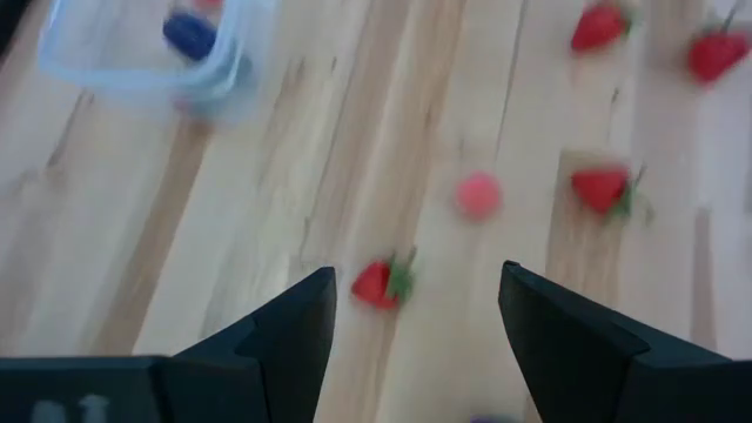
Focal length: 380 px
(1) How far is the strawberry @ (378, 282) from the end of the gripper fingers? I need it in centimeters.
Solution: 12.5
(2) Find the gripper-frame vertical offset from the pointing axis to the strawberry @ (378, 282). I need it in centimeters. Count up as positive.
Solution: -6.2
